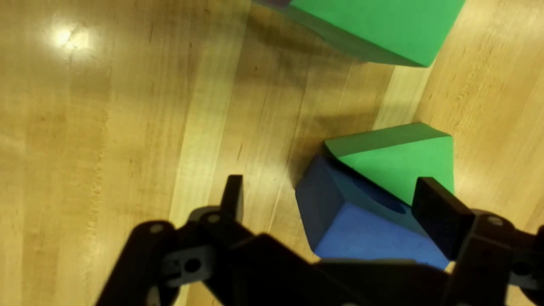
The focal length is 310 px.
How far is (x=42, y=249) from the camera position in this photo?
0.243 meters

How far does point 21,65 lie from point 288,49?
0.566 ft

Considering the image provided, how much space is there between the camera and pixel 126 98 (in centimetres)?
21.1

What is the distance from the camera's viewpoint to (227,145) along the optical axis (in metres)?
0.226

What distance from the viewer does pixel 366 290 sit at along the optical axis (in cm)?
8.1

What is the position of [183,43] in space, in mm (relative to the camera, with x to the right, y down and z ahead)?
(-57, -71, 202)

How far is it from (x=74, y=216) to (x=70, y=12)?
144mm

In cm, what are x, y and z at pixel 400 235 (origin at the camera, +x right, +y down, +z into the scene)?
(6.9, 4.4, 16.7)

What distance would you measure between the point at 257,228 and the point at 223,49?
137 mm

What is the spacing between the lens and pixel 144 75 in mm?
207

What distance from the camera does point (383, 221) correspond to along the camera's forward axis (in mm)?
164

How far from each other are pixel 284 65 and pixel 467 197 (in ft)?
0.598

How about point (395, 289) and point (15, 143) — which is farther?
point (15, 143)

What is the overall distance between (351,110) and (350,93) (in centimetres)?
1.2

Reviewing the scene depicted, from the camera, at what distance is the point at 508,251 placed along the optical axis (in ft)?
0.300

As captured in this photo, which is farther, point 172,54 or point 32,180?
point 32,180

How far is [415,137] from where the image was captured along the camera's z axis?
19.8 cm

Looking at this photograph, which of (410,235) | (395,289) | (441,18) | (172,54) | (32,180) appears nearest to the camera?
(395,289)

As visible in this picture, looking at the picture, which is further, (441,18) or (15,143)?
(15,143)

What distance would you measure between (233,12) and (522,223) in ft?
0.939

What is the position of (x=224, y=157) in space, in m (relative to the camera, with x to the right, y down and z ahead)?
(-0.035, 0.003, 0.229)

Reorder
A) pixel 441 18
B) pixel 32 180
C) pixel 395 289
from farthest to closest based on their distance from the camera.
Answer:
pixel 32 180 → pixel 441 18 → pixel 395 289

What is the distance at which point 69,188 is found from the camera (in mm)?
229
